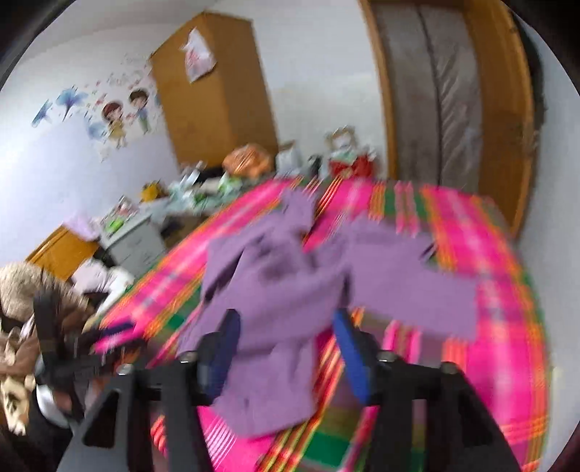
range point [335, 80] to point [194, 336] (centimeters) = 180.6
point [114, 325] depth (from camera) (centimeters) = 24.5
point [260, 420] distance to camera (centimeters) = 18.5
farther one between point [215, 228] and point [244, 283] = point [215, 228]
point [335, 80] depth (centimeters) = 127.0
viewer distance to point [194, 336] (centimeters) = 28.2
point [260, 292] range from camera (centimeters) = 29.3
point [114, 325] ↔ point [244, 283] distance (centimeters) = 21.7
